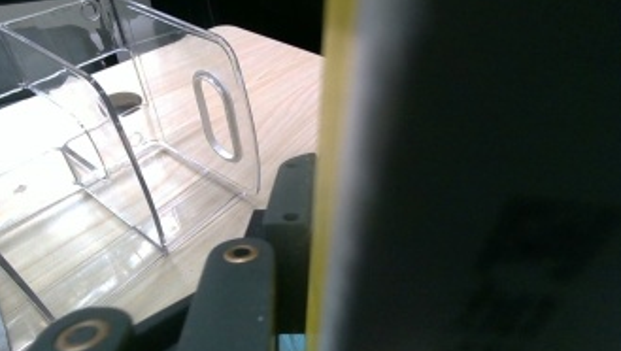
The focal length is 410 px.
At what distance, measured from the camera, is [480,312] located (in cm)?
5.6

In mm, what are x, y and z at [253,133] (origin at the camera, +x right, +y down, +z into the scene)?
(-41, -31, 296)

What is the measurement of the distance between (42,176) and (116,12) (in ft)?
0.544

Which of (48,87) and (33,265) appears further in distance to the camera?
(33,265)

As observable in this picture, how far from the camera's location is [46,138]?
1.359 ft

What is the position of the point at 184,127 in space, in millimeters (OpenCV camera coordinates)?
(-109, -42, 357)

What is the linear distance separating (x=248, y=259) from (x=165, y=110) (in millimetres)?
315

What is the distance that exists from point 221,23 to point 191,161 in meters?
1.384

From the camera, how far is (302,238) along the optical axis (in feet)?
0.278

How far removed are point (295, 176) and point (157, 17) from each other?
239 millimetres

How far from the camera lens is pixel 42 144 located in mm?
407

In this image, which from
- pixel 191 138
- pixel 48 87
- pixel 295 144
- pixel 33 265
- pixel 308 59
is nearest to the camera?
pixel 48 87

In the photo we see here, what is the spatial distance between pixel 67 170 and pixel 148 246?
130 mm

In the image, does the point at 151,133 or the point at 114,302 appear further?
the point at 151,133

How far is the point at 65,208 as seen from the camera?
1.136ft

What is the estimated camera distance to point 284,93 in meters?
0.496

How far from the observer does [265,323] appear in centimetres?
6.1

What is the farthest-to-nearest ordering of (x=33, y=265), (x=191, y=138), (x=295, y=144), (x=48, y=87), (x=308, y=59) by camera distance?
1. (x=308, y=59)
2. (x=295, y=144)
3. (x=191, y=138)
4. (x=33, y=265)
5. (x=48, y=87)

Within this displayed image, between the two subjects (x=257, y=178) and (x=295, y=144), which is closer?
(x=257, y=178)

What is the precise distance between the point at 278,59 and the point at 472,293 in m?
0.544

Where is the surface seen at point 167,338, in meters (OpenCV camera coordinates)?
(-0.024, 0.027, 0.069)

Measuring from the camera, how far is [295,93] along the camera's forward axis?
49.7cm

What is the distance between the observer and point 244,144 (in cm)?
31.4
